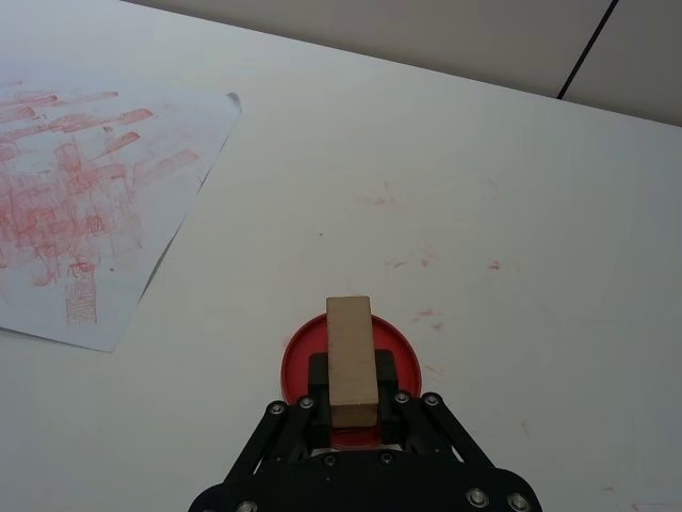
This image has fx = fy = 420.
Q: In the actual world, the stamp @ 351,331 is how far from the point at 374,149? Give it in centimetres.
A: 17.2 centimetres
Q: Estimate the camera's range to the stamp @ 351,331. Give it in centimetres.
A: 16.4 centimetres
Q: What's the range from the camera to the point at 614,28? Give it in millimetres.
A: 324 millimetres
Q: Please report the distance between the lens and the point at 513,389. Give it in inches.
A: 7.9 inches
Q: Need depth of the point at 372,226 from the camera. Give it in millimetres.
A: 254 millimetres
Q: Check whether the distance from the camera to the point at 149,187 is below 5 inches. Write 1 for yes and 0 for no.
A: 0
